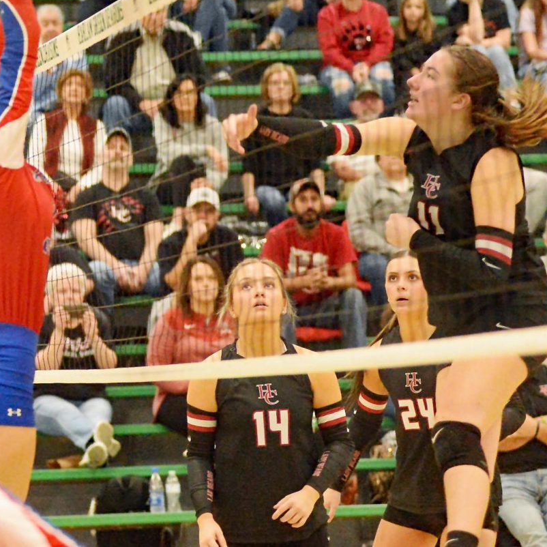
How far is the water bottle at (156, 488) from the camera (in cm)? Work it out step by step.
Edge pixels: (155, 468), (157, 513)
Actual size ≈ 26.7 cm
Size in the image = √((157 − 155)² + (513 − 468)²) = 45 px
Focal length ≈ 2640 px
Distance = focal length × actual size / size in the image = 2640 × 26.7 / 45 = 1566.4 cm
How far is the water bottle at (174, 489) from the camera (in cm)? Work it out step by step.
Edge pixels: (172, 470), (174, 512)
Actual size ≈ 25.6 cm
Size in the image = √((174 − 172)² + (512 − 470)²) = 42 px
Distance = focal length × actual size / size in the image = 2640 × 25.6 / 42 = 1609.1 cm
